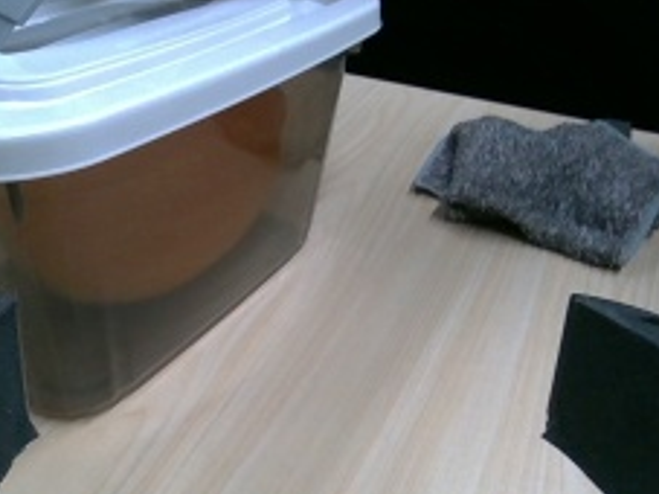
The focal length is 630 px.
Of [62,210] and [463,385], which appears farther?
[463,385]

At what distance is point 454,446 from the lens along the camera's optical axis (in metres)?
0.258

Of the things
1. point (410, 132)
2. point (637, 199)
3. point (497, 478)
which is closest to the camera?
point (497, 478)

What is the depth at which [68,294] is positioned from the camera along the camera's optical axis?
20.3 cm

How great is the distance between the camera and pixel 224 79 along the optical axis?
0.213 meters

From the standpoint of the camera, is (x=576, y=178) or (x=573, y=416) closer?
(x=573, y=416)

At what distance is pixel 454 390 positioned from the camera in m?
0.284

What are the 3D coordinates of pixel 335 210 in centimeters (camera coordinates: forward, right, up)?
(40.6, 0.2, 2.3)

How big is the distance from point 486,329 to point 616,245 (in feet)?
0.343

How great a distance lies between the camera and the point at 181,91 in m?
0.197

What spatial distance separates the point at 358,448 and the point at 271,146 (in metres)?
0.130

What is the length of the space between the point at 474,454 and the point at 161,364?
0.134 m

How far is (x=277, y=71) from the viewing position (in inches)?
9.41

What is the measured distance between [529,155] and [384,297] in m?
0.151

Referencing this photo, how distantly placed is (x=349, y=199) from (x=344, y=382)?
16.6 centimetres

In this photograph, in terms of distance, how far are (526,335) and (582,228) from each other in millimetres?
99

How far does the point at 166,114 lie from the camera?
19.4cm

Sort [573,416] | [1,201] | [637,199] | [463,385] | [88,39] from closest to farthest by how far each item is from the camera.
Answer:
1. [573,416]
2. [1,201]
3. [88,39]
4. [463,385]
5. [637,199]

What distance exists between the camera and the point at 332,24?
0.875 ft

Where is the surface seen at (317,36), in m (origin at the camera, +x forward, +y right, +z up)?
(0.257, -0.006, 0.083)

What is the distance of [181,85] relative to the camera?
0.198 metres

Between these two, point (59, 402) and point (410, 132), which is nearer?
point (59, 402)

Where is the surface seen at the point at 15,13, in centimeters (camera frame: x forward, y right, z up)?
(20.3, -10.6, 7.9)
